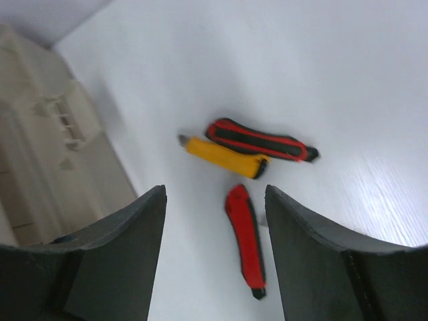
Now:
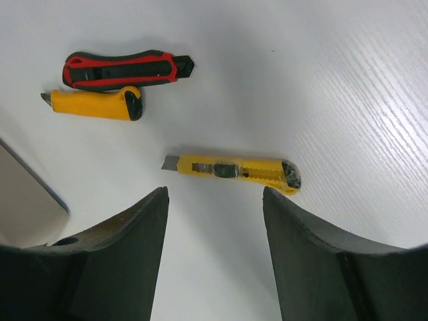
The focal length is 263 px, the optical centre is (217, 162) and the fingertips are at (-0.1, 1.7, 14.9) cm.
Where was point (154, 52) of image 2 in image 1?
[292, 138]
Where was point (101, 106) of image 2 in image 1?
[231, 161]
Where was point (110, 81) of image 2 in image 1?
[246, 145]
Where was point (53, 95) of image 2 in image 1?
[193, 140]
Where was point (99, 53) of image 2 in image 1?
[243, 124]
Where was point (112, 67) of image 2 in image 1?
[252, 137]
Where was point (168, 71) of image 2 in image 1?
[297, 153]
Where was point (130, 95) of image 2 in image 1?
[262, 161]
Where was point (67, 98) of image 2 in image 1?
[204, 146]
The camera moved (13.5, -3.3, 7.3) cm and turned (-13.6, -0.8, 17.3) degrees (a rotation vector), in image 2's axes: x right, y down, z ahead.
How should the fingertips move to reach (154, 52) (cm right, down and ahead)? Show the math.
Same point in image 1: (292, 138)
Lens distortion: small
Without the rotation = (292, 138) rotated by (13.6, 0.8, -17.3) degrees = (280, 49)
Parallax in x = 280 - 154 = 126 px
Pixels from centre = 280 - 217 = 63 px
Depth = (focal length * move right - pixels from centre * move ahead) / parallax = (263 * 13.5 - 63 * 7.3) / 126 = (3550.5 - 459.9) / 126 = 3090.6 / 126 = 24.5 cm
Right of the camera ≈ -5.9 cm
Down from the camera ≈ -10.4 cm
Offset = (right, down, depth) - fingertips = (-5.9, -10.4, 24.5) - (-0.1, 1.7, 14.9) = (-5.8, -12.1, 9.6) cm
Would closing now pinch that exact spot? no
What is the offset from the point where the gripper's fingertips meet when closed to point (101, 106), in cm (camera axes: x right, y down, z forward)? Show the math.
Same point in image 1: (231, 161)
Lens distortion: small
Without the rotation = (231, 161) rotated by (13.6, 0.8, -17.3) degrees = (225, 93)
Parallax in x = 225 - 101 = 124 px
Pixels from centre = 225 - 217 = 8 px
Depth = (focal length * move right - pixels from centre * move ahead) / parallax = (263 * 13.5 - 8 * 7.3) / 124 = (3550.5 - 58.4) / 124 = 3492.1 / 124 = 28.2 cm
Right of the camera = (x - centre x) * depth / focal length = (101 - 217) * 28.2 / 263 = -12.4 cm
Down from the camera = (y - centre y) * depth / focal length = (106 - 162) * 28.2 / 263 = -6.0 cm
Offset = (right, down, depth) - fingertips = (-12.4, -6.0, 28.2) - (-0.1, 1.7, 14.9) = (-12.3, -7.7, 13.3) cm
Would closing now pinch that exact spot? no
